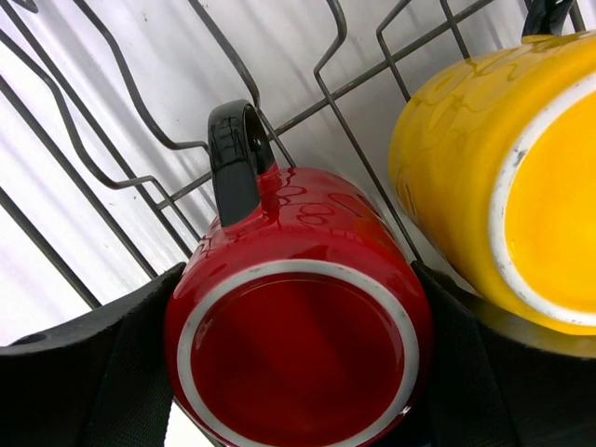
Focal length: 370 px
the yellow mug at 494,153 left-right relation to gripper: right
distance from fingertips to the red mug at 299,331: 5.1 cm
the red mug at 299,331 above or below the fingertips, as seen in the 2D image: below
